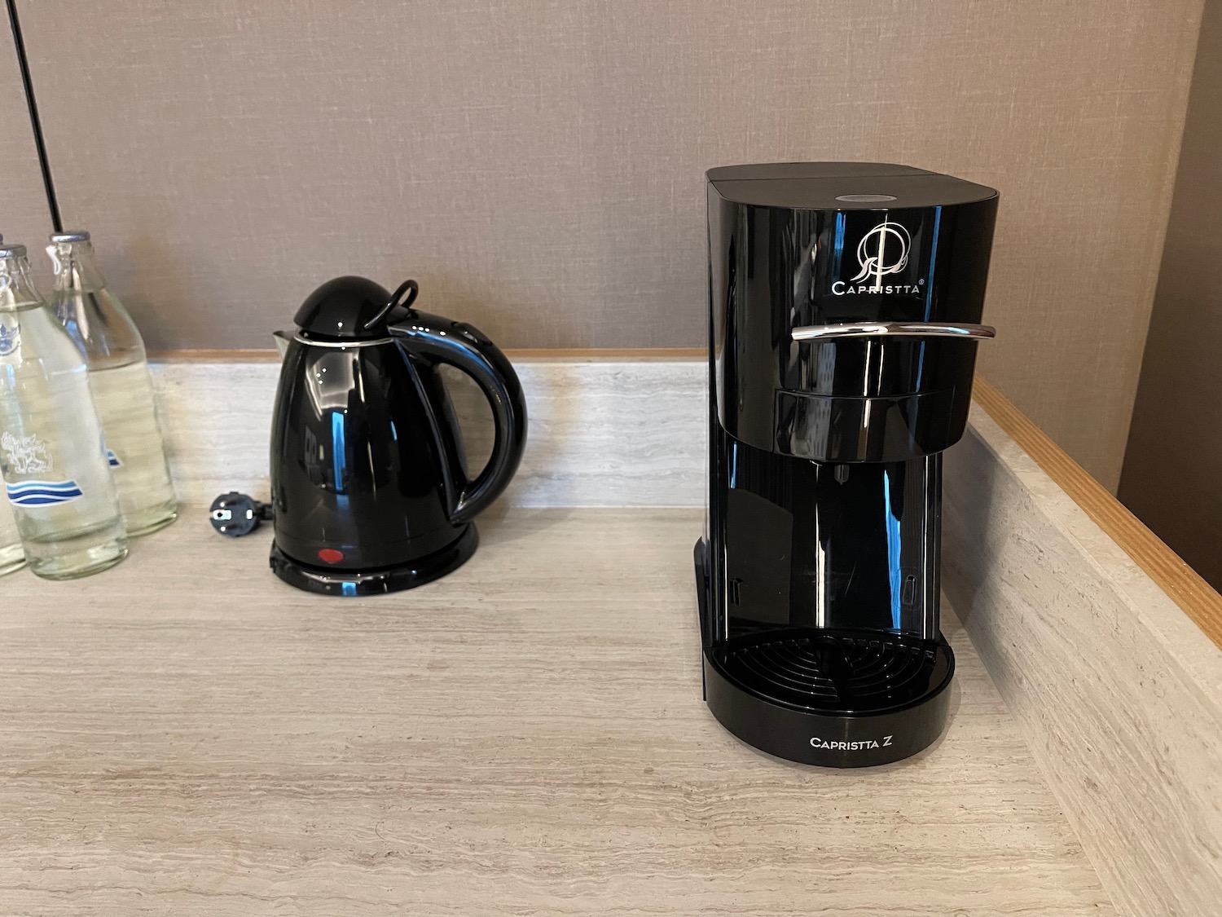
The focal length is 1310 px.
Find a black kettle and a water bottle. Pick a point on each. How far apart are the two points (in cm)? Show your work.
Black kettle: pixel (381, 443), depth ≈ 85.9 cm
Water bottle: pixel (115, 381), depth ≈ 96.5 cm
Gap in the image plane ≈ 22.1 cm
Depth gap = 96.5 - 85.9 = 10.6 cm
Total distance = sqrt(gap in the image plane^2 + depth gap^2) = sqrt(22.1^2 + 10.6^2) = 24.5 cm
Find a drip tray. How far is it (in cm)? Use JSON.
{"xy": [831, 694], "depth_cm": 69.8}
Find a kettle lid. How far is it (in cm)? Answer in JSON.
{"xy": [345, 310], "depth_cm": 84.6}
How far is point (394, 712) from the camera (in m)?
0.752
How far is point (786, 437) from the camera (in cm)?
67.6
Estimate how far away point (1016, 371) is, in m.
1.009
